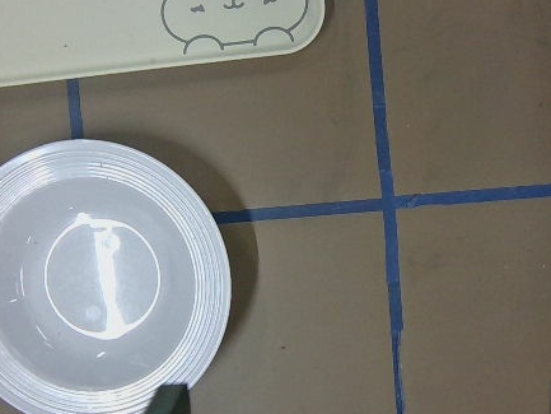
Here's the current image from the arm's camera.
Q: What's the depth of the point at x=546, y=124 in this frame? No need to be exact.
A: 447 millimeters.
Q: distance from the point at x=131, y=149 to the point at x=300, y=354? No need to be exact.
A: 212 millimeters.
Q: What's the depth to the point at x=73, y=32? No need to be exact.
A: 483 millimeters.
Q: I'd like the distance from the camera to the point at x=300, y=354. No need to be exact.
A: 492 millimeters.
